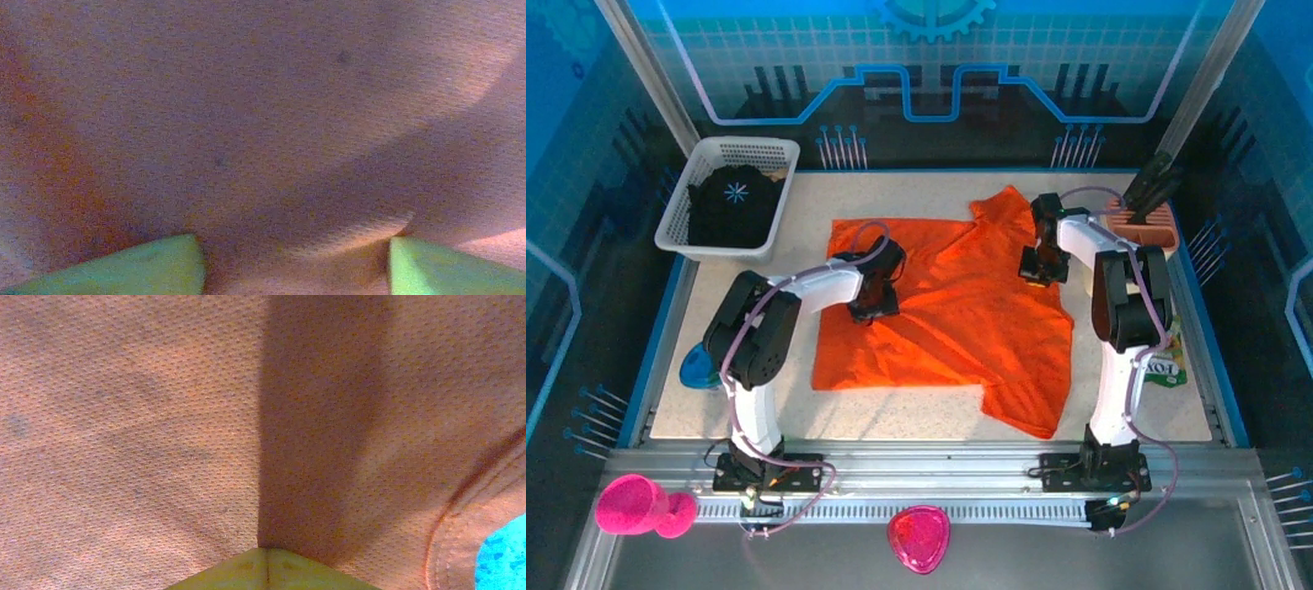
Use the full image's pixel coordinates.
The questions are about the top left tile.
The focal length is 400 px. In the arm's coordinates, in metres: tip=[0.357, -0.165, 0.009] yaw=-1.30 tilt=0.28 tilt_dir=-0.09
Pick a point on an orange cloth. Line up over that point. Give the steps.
Orange cloth: pixel (296, 71)
Going straight down, the gripper lands at: (290, 257)
Offset right in the image ≈ 0.001 m
Offset up in the image ≈ 0.043 m
Image right, in the arm's axes = (cos(yaw), sin(yaw)) = (cos(-1.30), sin(-1.30)) = (0.267, -0.964)
Image up, in the arm's axes = (-sin(yaw), cos(yaw)) = (0.964, 0.267)
Move = offset right * image right + offset up * image up = 0.001 * (0.267, -0.964) + 0.043 * (0.964, 0.267) = (0.042, 0.011) m
Target = tip + move = (0.357, -0.165) + (0.042, 0.011) = (0.399, -0.154) m
Length of the move = sqrt(0.042^2 + 0.011^2) = 0.043 m
Lined up already (within 0.02 m)? 0.043 >= 0.02, so no
